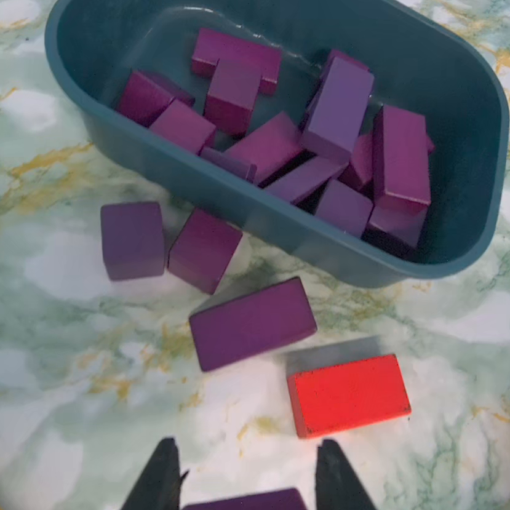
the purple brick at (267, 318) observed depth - 0.219m
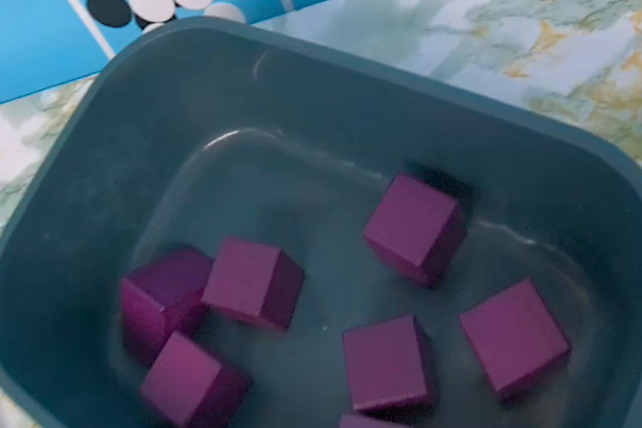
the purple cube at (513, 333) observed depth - 0.202m
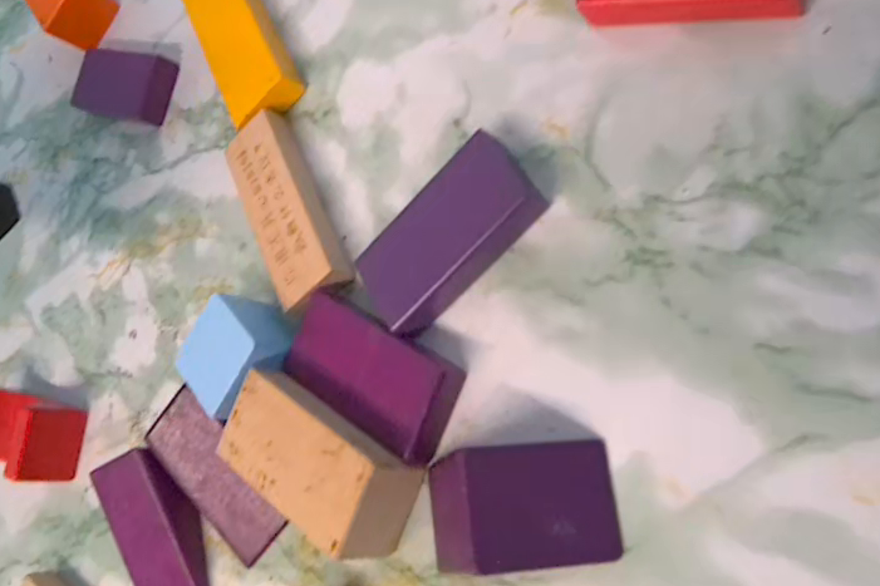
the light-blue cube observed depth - 0.278m
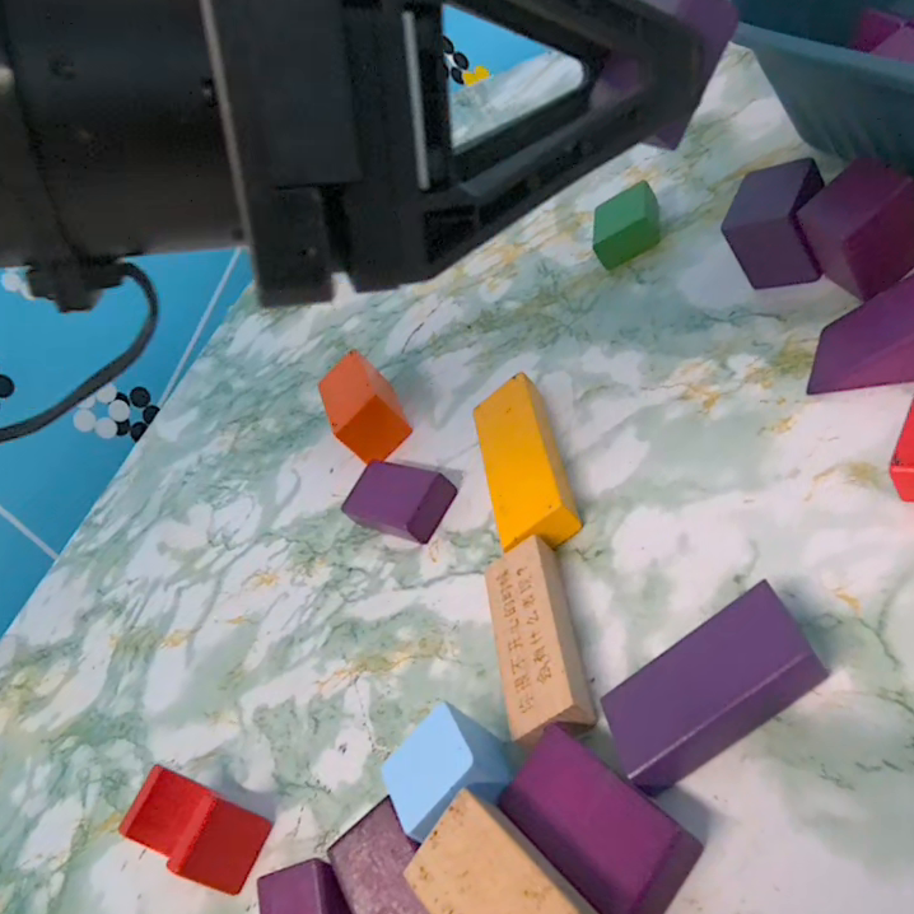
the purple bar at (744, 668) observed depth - 0.232m
